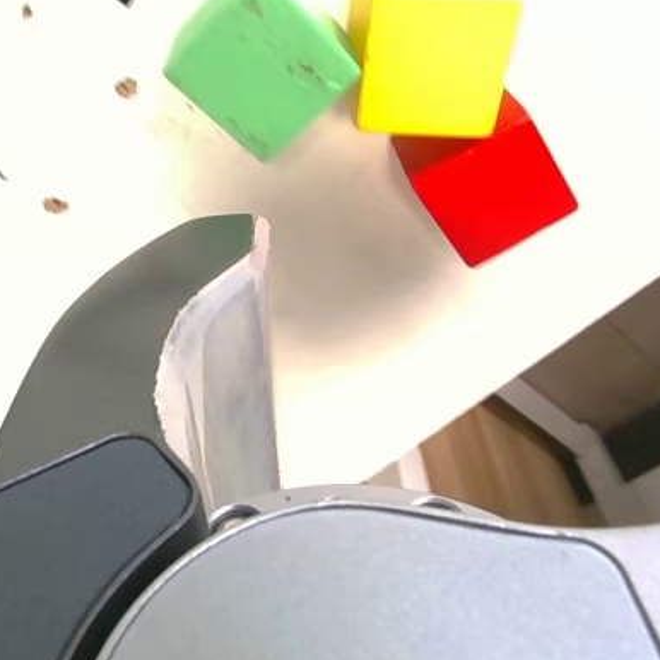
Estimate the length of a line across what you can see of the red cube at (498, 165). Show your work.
Physical size: about 4.0 cm
Edge pixels: (425, 206), (543, 141)
Apparent size = sqrt((543 - 425)^2 + (206 - 141)^2) = 135 px
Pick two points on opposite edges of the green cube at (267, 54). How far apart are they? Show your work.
Physical size: about 3.9 cm
Edge pixels: (211, 115), (307, 12)
Apparent size = sqrt((307 - 211)^2 + (115 - 12)^2) = 141 px
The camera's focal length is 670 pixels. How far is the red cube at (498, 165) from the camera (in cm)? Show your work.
Distance = focal length * physical size / apparent size = 670 * 4.0 / 135 = 19.9 cm
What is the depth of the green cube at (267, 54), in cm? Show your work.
Distance = focal length * physical size / apparent size = 670 * 3.9 / 141 = 18.5 cm
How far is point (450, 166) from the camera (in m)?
0.21
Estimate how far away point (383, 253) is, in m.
0.27
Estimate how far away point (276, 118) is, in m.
0.19
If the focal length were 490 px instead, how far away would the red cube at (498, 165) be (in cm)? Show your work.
Distance = focal length * physical size / apparent size = 490 * 4.0 / 135 = 14.5 cm
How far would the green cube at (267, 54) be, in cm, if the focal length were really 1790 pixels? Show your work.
Distance = focal length * physical size / apparent size = 1790 * 3.9 / 141 = 49.5 cm
